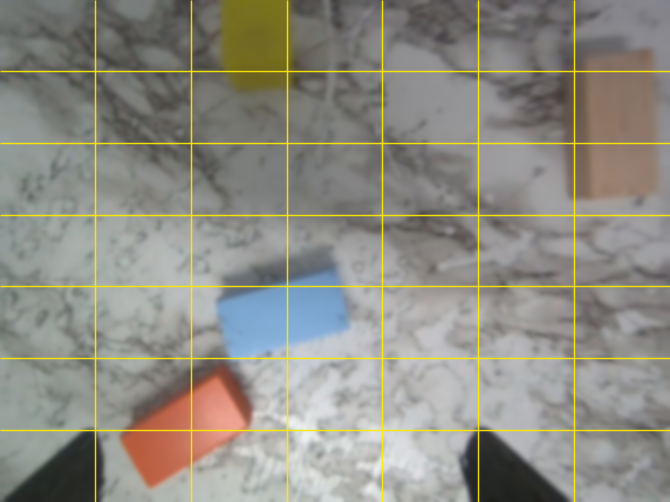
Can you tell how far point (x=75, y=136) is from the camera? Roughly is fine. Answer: 17 centimeters.
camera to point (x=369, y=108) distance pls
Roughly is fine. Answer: 19 centimeters.
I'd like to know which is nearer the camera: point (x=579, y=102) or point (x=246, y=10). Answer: Point (x=246, y=10).
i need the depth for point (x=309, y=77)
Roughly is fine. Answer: 18 centimeters.
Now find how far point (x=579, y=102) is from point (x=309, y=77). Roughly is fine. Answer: 12 centimeters.
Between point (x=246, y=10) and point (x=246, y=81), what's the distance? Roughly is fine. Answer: 3 centimeters.
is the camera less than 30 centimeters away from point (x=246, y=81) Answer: Yes.
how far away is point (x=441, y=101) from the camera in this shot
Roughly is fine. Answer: 19 centimeters.
